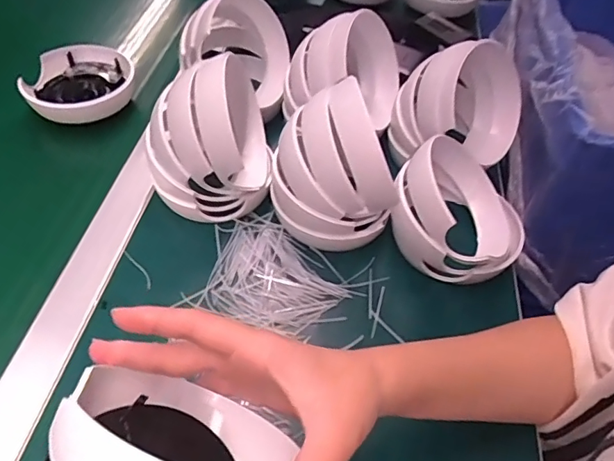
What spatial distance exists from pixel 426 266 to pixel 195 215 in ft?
0.695

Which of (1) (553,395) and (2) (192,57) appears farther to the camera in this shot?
(2) (192,57)

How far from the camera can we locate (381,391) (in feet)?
0.819

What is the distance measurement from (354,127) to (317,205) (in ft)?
0.236

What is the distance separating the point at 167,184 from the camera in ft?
1.468

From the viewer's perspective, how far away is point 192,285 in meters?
0.426

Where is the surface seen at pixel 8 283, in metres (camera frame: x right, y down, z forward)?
(-0.541, 0.096, 0.921)

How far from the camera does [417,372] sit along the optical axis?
275 millimetres

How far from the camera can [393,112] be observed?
0.525 m

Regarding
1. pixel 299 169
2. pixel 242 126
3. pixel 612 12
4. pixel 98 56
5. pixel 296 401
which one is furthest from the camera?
pixel 612 12

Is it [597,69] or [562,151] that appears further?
[597,69]

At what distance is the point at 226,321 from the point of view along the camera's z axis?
24.5 cm

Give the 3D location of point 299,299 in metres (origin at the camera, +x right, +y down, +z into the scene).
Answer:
(-0.006, 0.058, 0.423)

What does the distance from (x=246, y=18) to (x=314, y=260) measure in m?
0.292

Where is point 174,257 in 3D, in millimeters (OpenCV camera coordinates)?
(-117, 24, 449)

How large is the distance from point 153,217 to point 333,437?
1.022ft

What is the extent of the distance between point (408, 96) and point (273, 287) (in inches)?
10.06

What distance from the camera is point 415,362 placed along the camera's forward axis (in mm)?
281

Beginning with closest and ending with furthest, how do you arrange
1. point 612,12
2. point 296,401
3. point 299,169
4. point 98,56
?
point 296,401 < point 299,169 < point 98,56 < point 612,12

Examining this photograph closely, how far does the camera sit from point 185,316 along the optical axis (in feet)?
0.792

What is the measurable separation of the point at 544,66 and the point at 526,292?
0.751 feet

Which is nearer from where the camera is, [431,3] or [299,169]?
[299,169]

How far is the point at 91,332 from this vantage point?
0.396 m
